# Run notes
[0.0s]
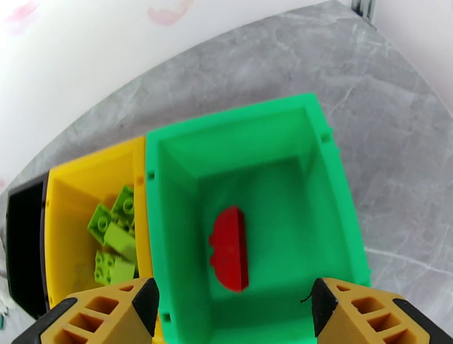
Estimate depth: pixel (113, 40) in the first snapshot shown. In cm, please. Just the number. 23.5
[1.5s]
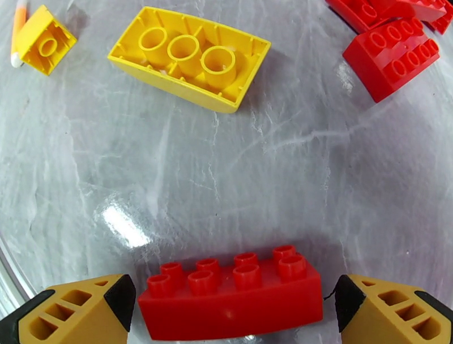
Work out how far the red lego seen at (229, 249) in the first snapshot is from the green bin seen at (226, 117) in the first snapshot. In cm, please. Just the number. 9.0
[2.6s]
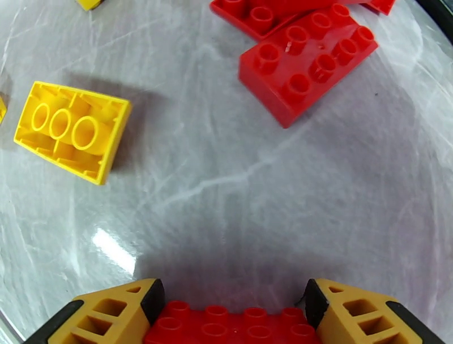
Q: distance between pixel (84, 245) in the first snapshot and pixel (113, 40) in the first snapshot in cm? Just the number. 24.3
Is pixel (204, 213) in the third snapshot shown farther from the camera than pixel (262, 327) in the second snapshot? Yes
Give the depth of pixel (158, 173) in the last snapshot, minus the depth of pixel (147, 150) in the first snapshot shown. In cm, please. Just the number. -5.8
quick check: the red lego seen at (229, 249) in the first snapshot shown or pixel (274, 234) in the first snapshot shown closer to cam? red lego seen at (229, 249) in the first snapshot shown
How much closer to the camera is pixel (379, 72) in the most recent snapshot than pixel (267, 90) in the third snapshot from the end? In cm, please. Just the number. 14.2
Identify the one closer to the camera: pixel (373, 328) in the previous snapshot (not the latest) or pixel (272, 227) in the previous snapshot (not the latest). pixel (373, 328) in the previous snapshot (not the latest)
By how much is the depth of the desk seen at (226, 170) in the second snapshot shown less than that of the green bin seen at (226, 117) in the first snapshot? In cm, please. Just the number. 4.9
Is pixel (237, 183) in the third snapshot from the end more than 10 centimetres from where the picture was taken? Yes
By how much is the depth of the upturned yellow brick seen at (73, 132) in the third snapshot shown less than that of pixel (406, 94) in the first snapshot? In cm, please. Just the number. 13.2
